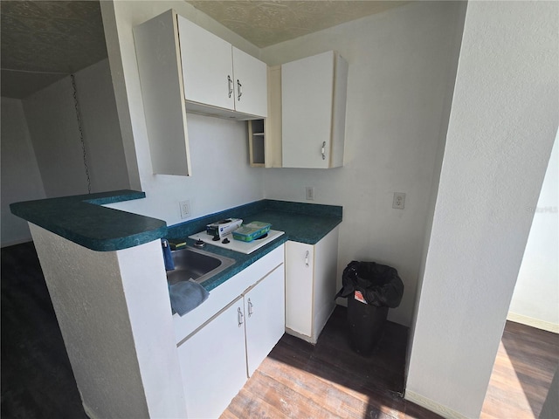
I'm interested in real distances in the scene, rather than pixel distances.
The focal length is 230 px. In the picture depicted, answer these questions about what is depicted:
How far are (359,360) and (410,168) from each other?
141cm

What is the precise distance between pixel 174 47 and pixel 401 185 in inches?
64.2

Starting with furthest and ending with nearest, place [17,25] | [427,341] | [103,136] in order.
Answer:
[103,136] > [17,25] > [427,341]

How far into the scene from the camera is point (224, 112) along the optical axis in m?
1.48

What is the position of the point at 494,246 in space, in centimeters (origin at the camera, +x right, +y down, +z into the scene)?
(92, 16, 96)

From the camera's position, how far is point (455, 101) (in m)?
0.94

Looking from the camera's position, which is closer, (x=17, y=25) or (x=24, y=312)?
(x=17, y=25)

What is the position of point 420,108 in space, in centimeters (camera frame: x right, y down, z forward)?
(95, -68, 152)

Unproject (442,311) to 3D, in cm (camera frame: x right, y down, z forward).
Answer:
(82, 51, 113)

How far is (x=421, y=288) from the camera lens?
119cm

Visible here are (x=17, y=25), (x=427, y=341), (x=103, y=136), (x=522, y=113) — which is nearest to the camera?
(x=522, y=113)

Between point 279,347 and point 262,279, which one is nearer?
point 262,279

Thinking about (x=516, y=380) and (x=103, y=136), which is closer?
(x=516, y=380)

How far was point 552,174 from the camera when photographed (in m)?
1.58

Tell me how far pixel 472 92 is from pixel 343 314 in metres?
1.83

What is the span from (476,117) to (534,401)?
64.9 inches

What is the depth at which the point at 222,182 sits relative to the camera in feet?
6.05

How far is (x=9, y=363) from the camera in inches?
61.8

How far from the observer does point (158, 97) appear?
47.1 inches

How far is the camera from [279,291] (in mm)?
1590

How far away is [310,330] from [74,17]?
105 inches

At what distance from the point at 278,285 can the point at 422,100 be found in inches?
62.0

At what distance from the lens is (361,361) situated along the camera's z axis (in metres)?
1.57
